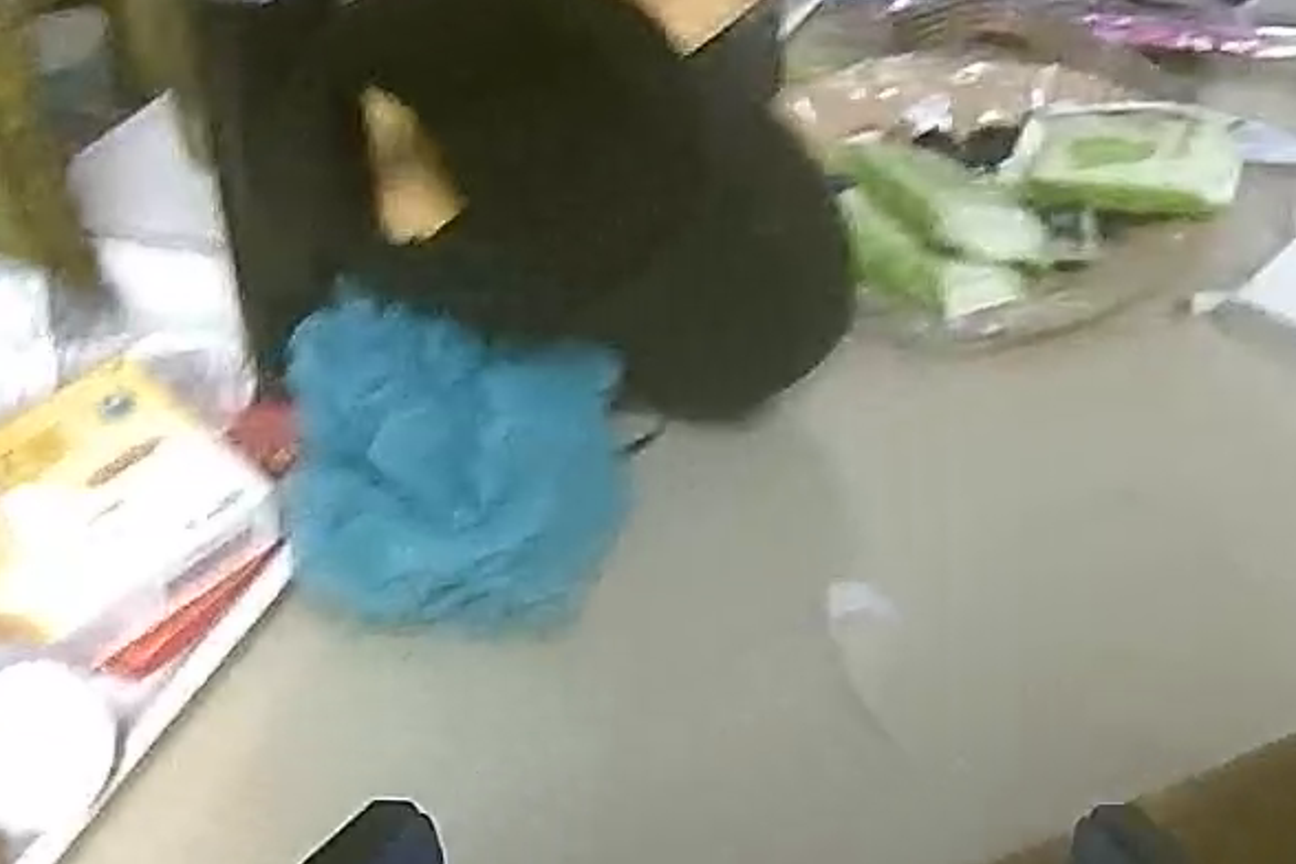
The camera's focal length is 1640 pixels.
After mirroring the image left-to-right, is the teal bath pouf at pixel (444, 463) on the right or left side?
right

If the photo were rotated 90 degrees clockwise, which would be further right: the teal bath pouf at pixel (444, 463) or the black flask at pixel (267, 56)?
the black flask

